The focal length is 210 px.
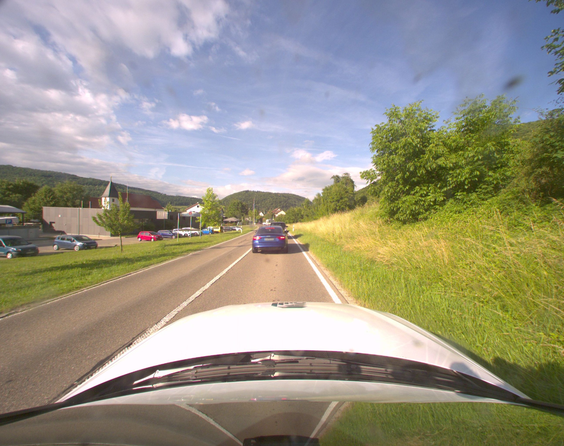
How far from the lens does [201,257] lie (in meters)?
9.37

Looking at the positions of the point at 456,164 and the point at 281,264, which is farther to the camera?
the point at 456,164

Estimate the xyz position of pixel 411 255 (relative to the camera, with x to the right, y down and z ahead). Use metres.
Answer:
(3.27, 0.87, 5.52)

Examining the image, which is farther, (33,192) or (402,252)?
(33,192)

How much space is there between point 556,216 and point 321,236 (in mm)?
12605

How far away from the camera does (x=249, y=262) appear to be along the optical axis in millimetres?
8338

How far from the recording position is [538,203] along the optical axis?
624 cm

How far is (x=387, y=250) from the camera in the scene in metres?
6.26

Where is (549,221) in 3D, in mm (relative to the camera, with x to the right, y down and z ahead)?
(6401, -16, 5128)

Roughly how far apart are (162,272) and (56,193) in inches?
2876

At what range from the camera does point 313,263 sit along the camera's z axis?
7.75 meters

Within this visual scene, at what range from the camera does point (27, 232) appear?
2994 centimetres

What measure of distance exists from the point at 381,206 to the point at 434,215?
3137 mm

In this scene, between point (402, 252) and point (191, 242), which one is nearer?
point (402, 252)

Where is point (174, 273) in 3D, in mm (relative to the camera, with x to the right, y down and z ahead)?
(-3398, 1556, 6458)

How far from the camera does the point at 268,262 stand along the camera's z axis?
26.9 ft

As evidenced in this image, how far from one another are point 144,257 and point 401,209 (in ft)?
44.9

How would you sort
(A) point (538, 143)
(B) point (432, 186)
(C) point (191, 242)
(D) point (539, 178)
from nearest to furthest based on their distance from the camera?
(A) point (538, 143)
(D) point (539, 178)
(B) point (432, 186)
(C) point (191, 242)

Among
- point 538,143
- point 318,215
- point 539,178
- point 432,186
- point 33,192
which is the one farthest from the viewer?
point 33,192

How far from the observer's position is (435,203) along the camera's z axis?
34.6 feet

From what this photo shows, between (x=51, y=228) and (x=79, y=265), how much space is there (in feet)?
155

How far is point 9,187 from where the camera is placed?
2333 inches

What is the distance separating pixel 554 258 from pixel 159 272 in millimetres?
8890
